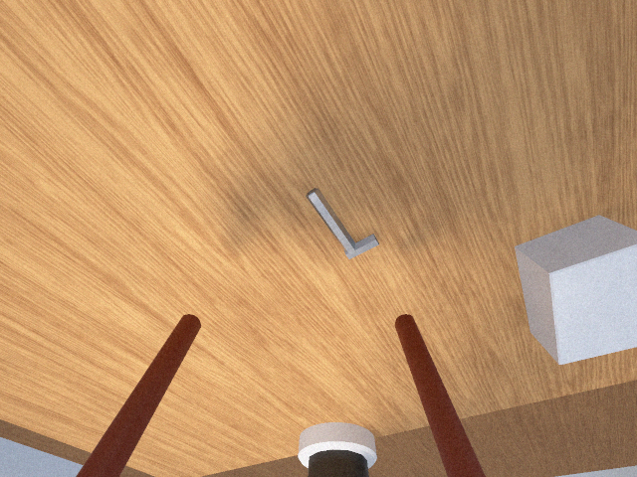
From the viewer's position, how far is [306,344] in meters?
0.191

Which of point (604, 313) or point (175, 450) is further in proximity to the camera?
point (175, 450)

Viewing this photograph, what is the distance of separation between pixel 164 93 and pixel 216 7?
0.133ft

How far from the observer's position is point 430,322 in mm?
174

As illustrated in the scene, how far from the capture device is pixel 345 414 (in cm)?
25.0

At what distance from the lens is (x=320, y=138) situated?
4.38 inches

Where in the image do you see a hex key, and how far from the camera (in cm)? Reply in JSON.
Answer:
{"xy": [338, 227], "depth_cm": 12.7}

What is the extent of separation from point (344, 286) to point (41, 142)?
0.588 ft

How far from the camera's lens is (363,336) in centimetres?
18.4

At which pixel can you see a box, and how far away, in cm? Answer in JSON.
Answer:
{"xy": [581, 288], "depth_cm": 12.0}

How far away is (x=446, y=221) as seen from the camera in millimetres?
132

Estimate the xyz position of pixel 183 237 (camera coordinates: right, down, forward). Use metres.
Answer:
(-0.081, -0.001, 0.141)

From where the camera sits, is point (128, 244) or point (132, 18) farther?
point (128, 244)

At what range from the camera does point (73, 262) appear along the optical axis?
0.504 ft

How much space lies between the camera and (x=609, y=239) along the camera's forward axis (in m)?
0.114

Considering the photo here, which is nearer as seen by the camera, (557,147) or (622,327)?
(557,147)

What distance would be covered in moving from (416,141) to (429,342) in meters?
0.154

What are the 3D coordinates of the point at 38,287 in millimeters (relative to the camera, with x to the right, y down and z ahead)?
(-199, 35, 166)

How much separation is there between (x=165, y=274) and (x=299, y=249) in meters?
0.093
